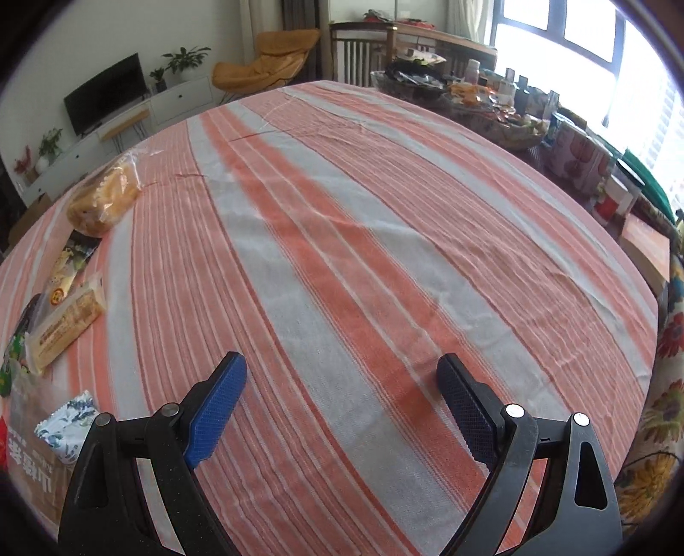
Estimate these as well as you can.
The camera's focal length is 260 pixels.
Prompt: I'm trying to figure out if the point at (500,158) or the point at (261,183) is closer to the camera. Which?
Response: the point at (261,183)

Prompt: How far is the point at (465,473) from where the picture was taken? No need to be exact.
Response: ~8 cm

Prompt: What distance separates the point at (163,327) from the camera? No need to be exact.
Response: ~13 cm

Prompt: For this image, determine the depth of the point at (524,343). No need to be exact.
Response: ~12 cm

